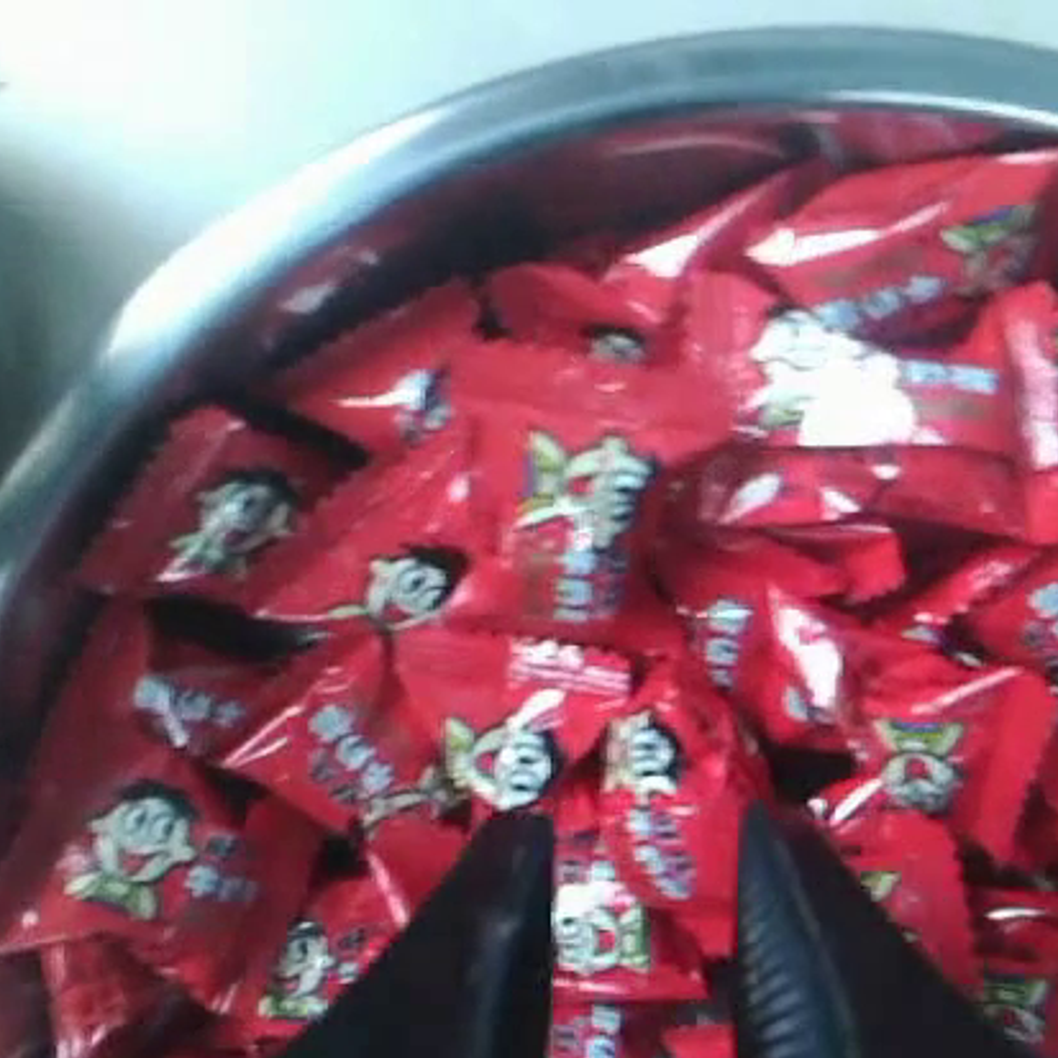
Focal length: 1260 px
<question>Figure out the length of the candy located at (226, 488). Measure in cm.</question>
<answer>2.5 centimeters</answer>
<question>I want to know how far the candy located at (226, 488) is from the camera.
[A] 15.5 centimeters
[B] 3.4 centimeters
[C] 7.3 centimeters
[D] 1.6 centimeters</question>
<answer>[A] 15.5 centimeters</answer>
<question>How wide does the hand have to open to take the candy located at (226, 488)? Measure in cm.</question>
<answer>1.7 centimeters</answer>
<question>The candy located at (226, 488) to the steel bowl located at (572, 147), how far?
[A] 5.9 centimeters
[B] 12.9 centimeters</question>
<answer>[A] 5.9 centimeters</answer>
